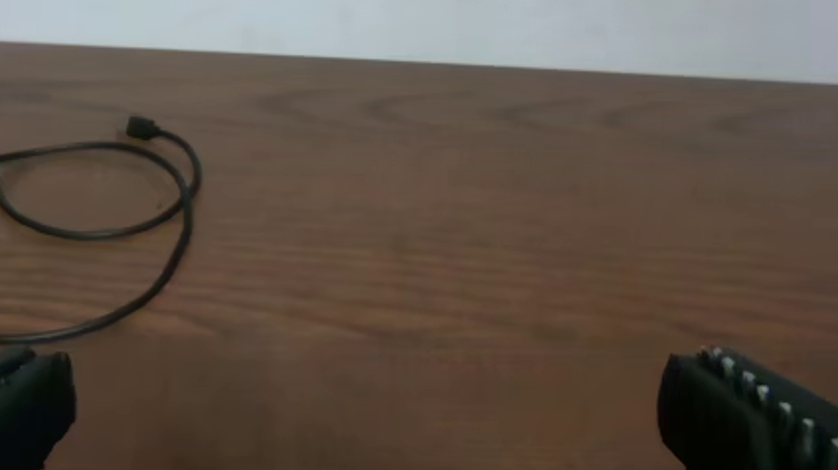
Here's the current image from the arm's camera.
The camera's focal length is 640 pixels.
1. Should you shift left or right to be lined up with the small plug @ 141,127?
Left.
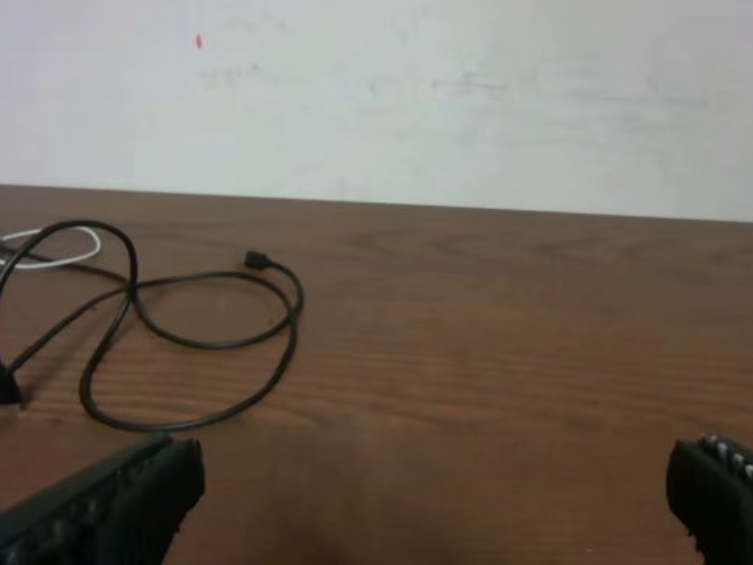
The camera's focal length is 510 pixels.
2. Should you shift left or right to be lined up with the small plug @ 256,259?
Left.
